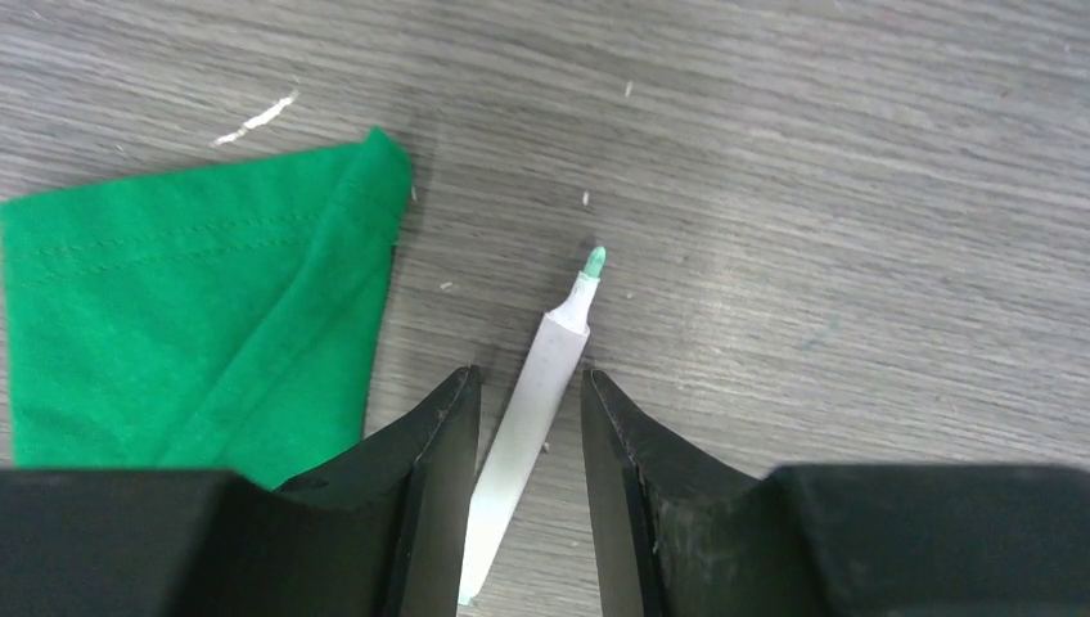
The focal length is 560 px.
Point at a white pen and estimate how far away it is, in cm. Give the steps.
Location: (530, 424)
Endpoints: (504, 414), (548, 432)
Size in the image = √((548 − 504)² + (432 − 414)²) = 48 px
True size ≈ 1.3 cm
Distance from the camera = focal length × true size / size in the image = 560 × 1.3 / 48 = 15.2 cm
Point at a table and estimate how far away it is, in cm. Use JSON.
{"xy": [836, 194], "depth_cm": 13.7}
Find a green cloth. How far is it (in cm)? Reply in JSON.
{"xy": [194, 321], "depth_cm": 14.1}
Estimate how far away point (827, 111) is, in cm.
13.1
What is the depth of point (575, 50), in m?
0.128
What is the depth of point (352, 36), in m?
0.128
